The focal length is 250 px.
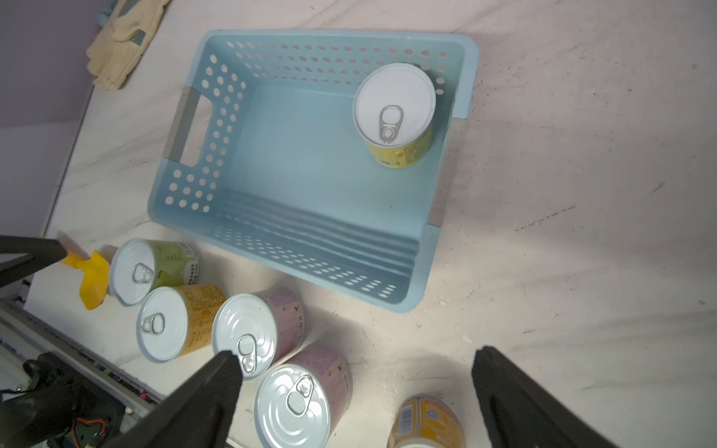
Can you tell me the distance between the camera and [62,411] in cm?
34.3

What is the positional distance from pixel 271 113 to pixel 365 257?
0.739 feet

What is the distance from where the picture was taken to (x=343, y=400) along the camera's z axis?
0.790ft

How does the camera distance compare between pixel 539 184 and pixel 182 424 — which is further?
pixel 539 184

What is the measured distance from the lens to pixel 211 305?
0.980 feet

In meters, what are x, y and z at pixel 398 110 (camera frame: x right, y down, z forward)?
(0.040, -0.092, 0.229)

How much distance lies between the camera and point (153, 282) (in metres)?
0.289

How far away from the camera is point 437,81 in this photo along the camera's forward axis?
0.242 meters

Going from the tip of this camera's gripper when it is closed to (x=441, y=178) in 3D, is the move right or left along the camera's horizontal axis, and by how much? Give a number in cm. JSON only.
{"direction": "right", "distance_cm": 6.5}

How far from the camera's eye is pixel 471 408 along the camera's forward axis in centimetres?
23.4

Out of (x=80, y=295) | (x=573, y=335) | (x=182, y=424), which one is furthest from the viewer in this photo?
(x=80, y=295)

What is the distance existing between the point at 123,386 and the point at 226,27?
527 millimetres

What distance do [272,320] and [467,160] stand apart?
0.247 meters

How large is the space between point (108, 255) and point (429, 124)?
51.3cm

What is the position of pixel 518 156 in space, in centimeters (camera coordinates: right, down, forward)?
(16.5, -5.8, 25.2)

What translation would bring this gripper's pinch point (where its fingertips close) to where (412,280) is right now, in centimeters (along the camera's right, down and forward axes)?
(4.2, -0.9, 8.8)

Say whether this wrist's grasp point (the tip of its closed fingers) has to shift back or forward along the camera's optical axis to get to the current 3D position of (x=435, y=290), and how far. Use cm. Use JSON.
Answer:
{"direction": "forward", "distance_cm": 16.2}

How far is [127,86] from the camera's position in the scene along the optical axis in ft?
1.483

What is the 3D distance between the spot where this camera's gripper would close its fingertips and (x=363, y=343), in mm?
190

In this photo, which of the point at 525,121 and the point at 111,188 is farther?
the point at 111,188

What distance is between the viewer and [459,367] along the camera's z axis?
0.241 meters

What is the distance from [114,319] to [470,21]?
0.615 metres

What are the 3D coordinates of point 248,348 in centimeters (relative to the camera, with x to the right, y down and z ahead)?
(-10.1, 11.7, 24.1)

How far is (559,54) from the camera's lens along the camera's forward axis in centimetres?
25.4

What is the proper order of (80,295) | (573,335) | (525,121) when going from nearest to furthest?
(573,335) → (525,121) → (80,295)

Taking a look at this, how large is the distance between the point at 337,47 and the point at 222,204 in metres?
0.238

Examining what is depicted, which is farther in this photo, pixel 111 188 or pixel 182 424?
pixel 111 188
